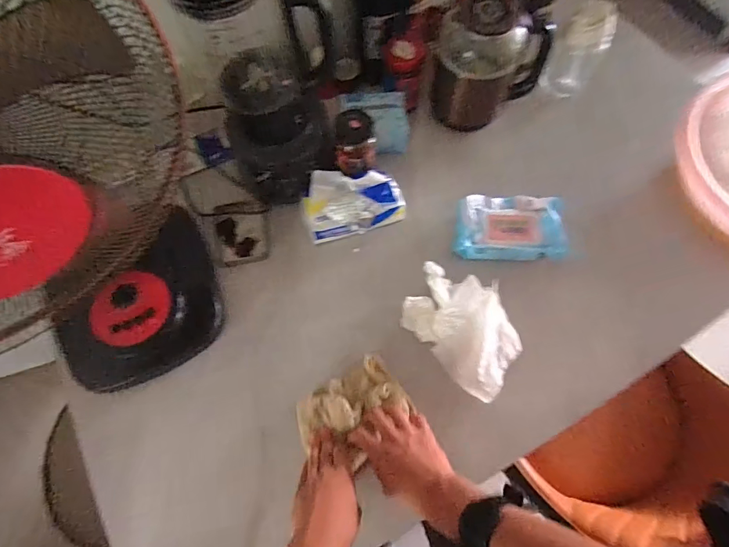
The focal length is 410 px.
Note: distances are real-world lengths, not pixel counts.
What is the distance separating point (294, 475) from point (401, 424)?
0.564ft

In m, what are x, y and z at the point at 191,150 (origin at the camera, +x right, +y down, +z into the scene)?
(-0.326, -0.233, 0.777)

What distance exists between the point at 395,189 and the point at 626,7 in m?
2.305

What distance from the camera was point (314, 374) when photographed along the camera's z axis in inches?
24.62

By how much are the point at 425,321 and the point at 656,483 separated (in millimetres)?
661

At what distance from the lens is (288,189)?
695mm

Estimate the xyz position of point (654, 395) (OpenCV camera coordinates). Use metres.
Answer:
(0.621, 0.260, 0.881)

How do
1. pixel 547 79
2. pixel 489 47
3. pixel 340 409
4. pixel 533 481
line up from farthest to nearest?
1. pixel 547 79
2. pixel 533 481
3. pixel 489 47
4. pixel 340 409

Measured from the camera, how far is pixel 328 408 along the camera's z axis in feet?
1.951

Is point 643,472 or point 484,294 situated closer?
point 484,294

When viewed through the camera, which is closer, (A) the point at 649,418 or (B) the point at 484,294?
(B) the point at 484,294

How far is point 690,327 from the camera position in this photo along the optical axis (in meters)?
0.651

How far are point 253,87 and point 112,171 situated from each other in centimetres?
21.9

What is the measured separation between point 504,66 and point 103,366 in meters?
0.795

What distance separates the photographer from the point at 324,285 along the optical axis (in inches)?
26.52

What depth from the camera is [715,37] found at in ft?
6.036

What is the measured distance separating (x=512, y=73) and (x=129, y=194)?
2.101ft

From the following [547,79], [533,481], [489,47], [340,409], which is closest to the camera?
[340,409]

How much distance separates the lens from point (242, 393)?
2.065ft

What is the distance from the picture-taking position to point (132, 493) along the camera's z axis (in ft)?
1.894

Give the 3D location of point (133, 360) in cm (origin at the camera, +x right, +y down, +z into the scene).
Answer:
(-34.7, 13.0, 61.7)

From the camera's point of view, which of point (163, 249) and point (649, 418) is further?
point (649, 418)

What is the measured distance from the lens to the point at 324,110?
68.9 centimetres
